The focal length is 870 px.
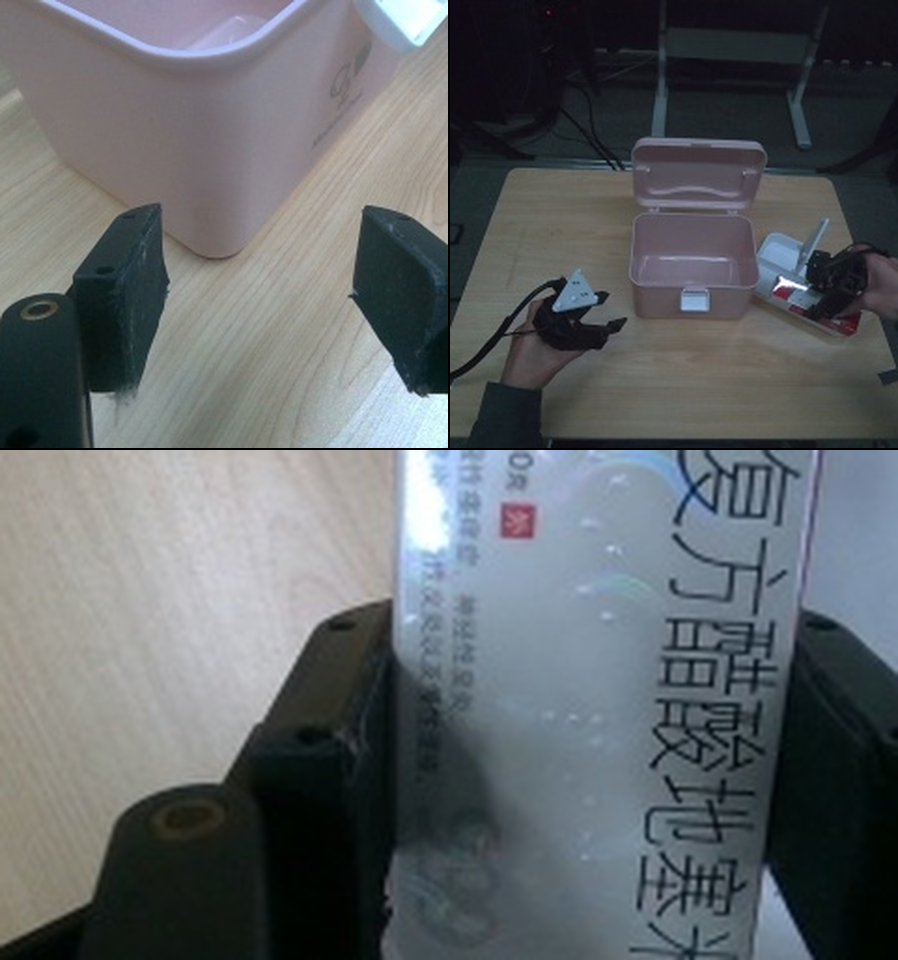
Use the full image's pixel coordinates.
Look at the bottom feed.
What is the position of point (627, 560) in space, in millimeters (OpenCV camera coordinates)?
(15, -12, 73)

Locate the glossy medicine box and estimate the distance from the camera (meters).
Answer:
[607, 652], 0.076 meters

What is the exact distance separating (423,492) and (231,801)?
30 millimetres

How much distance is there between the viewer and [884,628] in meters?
0.211

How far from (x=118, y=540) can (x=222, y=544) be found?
0.025m

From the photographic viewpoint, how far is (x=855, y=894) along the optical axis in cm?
7.0

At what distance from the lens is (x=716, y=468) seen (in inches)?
2.76

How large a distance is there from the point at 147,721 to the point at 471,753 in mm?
163

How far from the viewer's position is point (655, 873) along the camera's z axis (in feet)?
0.269

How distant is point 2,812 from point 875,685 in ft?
0.722

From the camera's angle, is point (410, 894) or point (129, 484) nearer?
point (410, 894)

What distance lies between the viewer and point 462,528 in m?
0.074

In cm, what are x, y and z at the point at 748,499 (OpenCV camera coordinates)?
(2.5, -1.7, 7.1)

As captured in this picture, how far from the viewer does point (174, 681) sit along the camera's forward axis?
22.0 cm

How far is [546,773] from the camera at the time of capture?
0.262 feet

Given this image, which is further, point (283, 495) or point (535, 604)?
point (283, 495)

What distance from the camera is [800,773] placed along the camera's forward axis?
76 millimetres

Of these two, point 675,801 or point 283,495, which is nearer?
point 675,801
